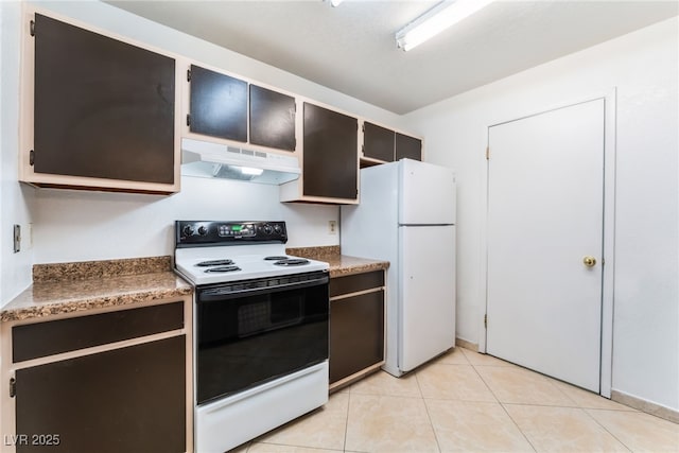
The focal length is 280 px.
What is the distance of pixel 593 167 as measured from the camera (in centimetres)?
202

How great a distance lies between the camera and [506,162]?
2.48m

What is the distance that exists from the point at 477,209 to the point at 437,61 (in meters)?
1.35

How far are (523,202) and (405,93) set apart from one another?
1485 mm

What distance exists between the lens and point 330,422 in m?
1.72

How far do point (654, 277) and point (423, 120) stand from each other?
2290 millimetres

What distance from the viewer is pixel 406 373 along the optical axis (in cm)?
229

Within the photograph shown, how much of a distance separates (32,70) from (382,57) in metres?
2.02

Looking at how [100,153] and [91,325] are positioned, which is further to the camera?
[100,153]

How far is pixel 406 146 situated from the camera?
9.63 ft

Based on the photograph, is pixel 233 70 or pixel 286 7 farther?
pixel 233 70

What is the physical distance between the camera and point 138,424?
4.11 ft

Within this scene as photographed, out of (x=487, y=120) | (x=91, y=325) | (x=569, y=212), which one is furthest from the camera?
(x=487, y=120)

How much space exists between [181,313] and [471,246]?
8.16 ft

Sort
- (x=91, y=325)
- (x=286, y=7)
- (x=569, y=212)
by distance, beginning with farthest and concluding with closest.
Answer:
(x=569, y=212) > (x=286, y=7) > (x=91, y=325)

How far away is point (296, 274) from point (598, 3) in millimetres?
2361

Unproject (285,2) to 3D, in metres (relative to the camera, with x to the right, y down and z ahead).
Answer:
(-0.31, -1.31, 1.64)

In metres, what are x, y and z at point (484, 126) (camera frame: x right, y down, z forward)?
(1.35, -0.93, 2.62)

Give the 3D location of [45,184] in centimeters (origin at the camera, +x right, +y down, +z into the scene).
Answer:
(-138, -20, 131)

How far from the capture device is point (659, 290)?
5.84 feet

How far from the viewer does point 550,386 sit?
212 centimetres

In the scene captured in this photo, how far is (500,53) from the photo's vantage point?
6.94 feet

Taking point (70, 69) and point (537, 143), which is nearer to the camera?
point (70, 69)
